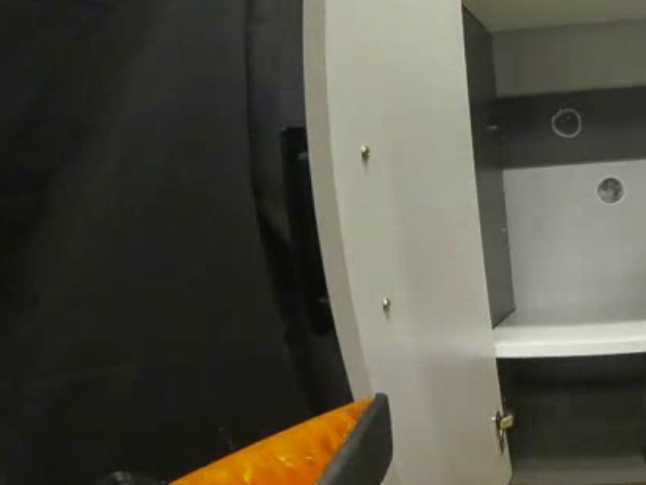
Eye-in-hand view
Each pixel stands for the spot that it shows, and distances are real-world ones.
The vector from the point at (496, 85) to the point at (235, 313) has a length of 70.6 centimetres.
When the point at (607, 224) and the point at (271, 359) are compared by camera distance, the farther is the point at (271, 359).
Between the point at (529, 285) and the point at (445, 396), the one lying at greater depth is the point at (529, 285).
Of the point at (485, 32) and the point at (235, 313), the one nearer the lens is the point at (485, 32).
